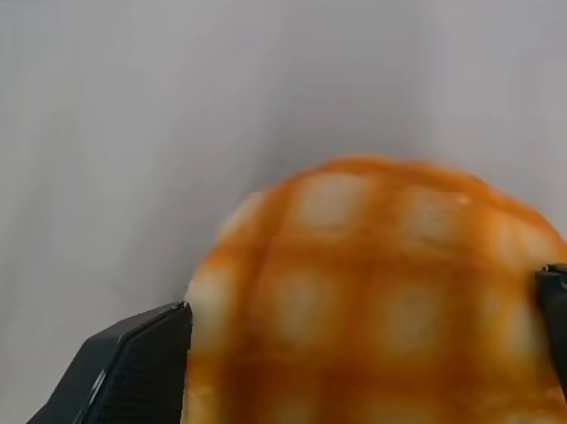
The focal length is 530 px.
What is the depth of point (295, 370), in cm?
9.4
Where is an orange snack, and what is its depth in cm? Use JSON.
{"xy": [375, 366], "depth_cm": 8.7}
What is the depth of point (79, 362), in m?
0.07
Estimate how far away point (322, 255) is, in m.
0.10
